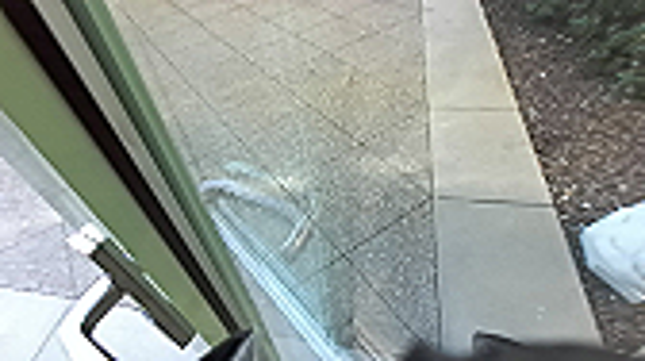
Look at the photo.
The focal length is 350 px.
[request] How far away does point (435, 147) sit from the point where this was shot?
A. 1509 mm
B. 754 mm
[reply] A
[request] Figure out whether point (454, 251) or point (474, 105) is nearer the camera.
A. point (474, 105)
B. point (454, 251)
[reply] B
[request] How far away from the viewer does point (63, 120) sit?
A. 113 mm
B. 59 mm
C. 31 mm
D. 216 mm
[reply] D
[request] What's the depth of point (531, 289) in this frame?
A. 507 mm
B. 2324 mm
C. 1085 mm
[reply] C
